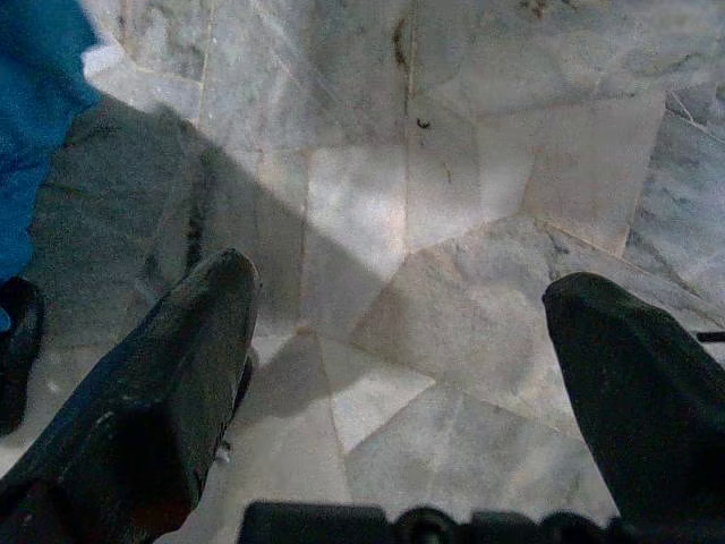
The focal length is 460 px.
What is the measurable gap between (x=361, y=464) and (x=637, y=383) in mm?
644

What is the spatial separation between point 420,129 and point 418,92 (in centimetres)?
6.1

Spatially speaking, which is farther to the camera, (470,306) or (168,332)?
(470,306)

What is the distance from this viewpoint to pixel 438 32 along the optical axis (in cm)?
73.7

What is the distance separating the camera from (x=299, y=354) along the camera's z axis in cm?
65.2

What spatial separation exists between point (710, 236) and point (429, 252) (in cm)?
53.8

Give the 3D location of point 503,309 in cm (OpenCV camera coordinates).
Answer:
(22.1, 6.6, 72.0)

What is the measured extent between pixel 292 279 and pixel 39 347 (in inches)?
13.16

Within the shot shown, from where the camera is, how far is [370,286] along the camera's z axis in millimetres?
680

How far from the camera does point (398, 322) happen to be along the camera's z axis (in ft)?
2.24

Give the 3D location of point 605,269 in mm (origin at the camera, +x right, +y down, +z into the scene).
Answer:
(407, 2, 766)

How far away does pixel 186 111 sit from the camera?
2.118 ft

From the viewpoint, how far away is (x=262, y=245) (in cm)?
65.3

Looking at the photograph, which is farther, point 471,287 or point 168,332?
point 471,287

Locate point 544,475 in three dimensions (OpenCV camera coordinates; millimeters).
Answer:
(284, 323, 713)

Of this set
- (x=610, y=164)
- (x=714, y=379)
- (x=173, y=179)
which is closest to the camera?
(x=714, y=379)

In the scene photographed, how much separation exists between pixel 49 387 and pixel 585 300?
27.17 inches

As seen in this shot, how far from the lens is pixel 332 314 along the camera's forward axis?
666 millimetres

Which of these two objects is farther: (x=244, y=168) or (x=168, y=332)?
(x=244, y=168)

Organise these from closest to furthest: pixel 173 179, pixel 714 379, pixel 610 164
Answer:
pixel 714 379 → pixel 173 179 → pixel 610 164

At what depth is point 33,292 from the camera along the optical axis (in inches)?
22.35

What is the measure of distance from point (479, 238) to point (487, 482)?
1.218ft

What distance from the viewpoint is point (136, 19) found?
0.64m
